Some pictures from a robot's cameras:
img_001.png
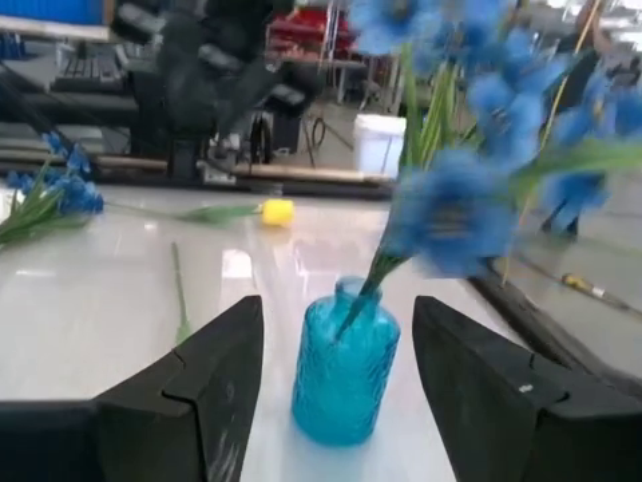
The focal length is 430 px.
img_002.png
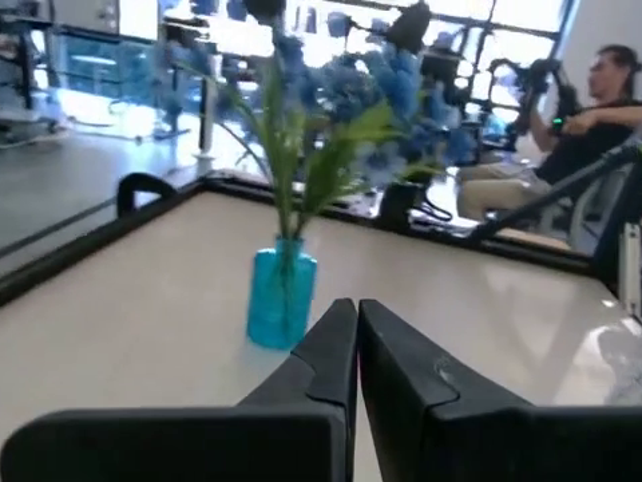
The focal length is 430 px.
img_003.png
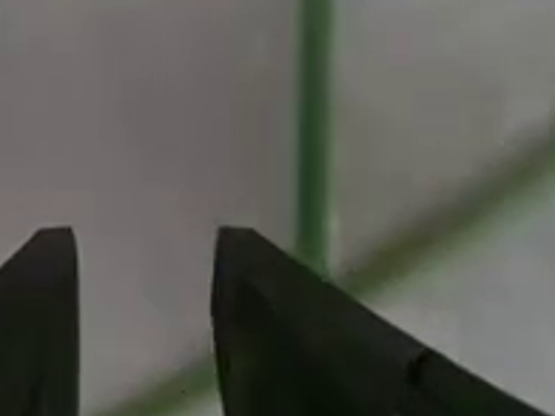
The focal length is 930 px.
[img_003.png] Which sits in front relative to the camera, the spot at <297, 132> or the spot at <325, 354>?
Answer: the spot at <325, 354>
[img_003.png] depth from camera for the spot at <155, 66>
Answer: 0.127 meters
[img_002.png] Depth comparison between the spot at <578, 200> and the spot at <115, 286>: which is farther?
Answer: the spot at <578, 200>
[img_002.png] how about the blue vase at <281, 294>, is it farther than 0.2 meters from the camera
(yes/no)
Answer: yes
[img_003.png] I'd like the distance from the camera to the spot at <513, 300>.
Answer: 0.145 meters
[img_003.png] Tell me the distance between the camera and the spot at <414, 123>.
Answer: 0.136 meters
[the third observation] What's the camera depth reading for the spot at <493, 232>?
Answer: 0.142 meters
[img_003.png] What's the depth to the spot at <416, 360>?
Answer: 0.078 meters
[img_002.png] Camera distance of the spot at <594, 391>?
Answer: 0.456 meters
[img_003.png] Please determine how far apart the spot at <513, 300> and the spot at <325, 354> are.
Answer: 0.074 meters
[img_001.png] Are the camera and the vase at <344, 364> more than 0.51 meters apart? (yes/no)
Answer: no
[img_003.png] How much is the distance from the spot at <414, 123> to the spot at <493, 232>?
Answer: 0.020 meters
